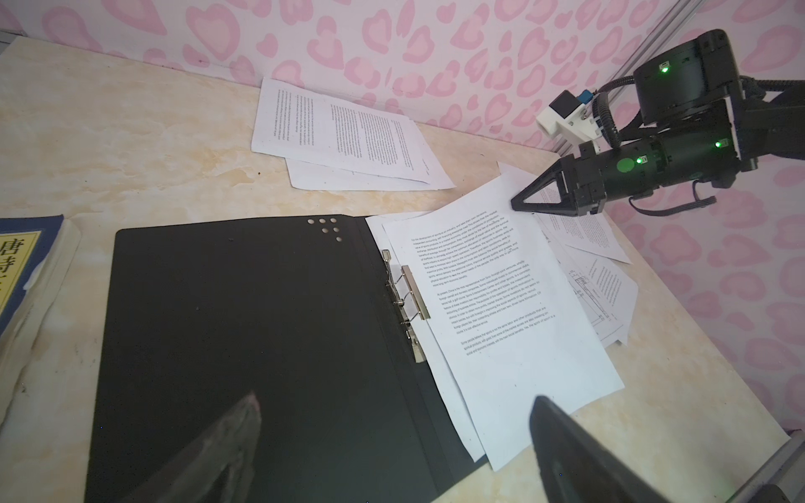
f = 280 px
With respect to the gripper tips, the lateral displacement of the metal clip at pixel (407, 300) is 0.021 m to the right.
The forward offset of the metal clip at pixel (407, 300) from the gripper's fingertips along the gripper's axis is 0.219 m.
